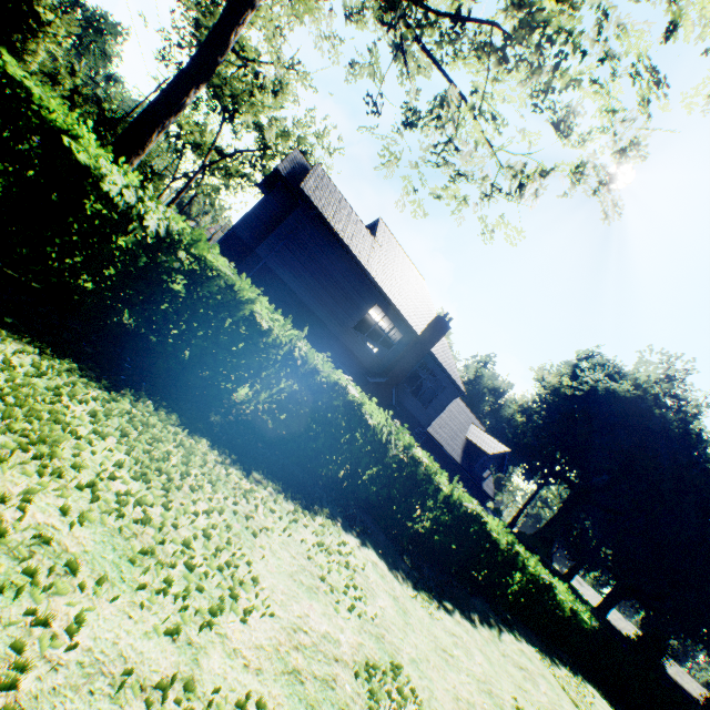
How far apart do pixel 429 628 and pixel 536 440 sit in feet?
173

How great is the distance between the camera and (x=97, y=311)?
6.48 meters

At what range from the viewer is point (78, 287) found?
6.02 m

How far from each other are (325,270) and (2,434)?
15.5m

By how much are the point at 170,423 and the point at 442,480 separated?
812cm

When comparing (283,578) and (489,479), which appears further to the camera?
(489,479)

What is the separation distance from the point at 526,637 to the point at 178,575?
15.9 metres

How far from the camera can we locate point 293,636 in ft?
12.6

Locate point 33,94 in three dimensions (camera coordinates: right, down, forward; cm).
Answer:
(-458, -371, 506)

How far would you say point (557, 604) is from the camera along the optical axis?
54.6 ft

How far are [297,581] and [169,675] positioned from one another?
2350 millimetres

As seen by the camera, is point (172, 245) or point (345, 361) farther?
point (345, 361)

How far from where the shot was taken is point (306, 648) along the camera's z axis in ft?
12.6

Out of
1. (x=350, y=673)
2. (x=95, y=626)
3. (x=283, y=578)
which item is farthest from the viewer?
(x=283, y=578)

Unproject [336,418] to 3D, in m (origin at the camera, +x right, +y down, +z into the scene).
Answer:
(-0.46, 1.61, 8.94)

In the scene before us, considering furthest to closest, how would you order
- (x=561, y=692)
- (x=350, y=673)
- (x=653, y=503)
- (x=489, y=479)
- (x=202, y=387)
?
(x=653, y=503)
(x=489, y=479)
(x=561, y=692)
(x=202, y=387)
(x=350, y=673)

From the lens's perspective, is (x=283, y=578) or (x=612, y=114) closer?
(x=283, y=578)

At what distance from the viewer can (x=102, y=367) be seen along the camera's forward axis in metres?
5.31

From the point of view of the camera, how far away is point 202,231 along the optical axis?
22.5 ft

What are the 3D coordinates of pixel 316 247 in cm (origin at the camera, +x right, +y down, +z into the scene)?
(-185, -518, 1717)

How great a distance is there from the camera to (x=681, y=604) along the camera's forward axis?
48.4 m

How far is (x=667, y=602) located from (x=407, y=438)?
71041 mm

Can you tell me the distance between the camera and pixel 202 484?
4762 millimetres
